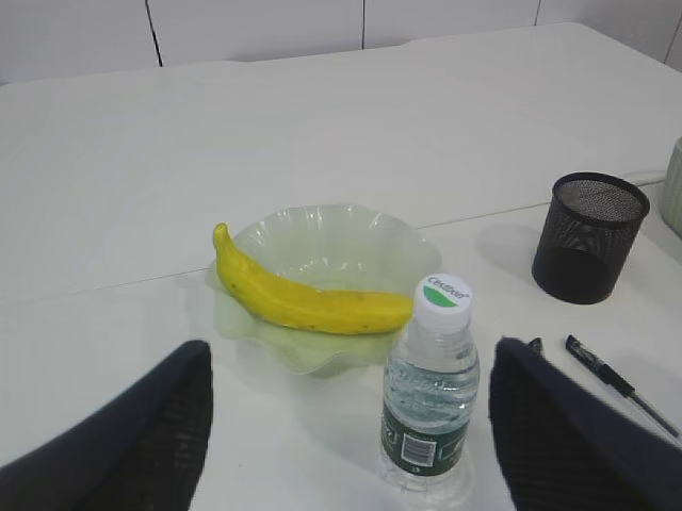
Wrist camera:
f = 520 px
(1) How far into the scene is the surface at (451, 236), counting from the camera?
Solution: About 604 mm.
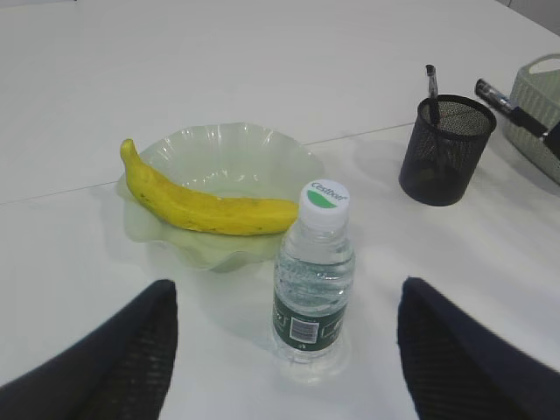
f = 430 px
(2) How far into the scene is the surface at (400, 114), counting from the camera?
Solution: About 669 mm.
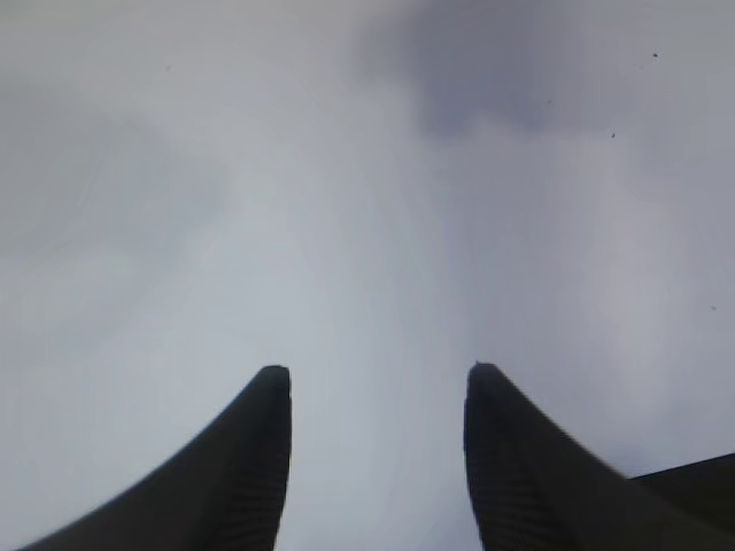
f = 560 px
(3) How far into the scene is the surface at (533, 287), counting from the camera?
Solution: About 280 mm.
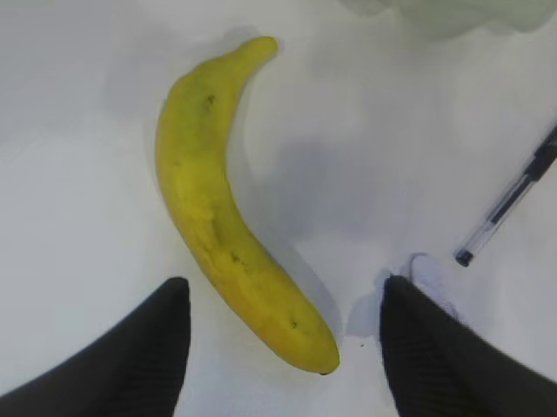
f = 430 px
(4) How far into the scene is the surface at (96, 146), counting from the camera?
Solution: About 229 mm.
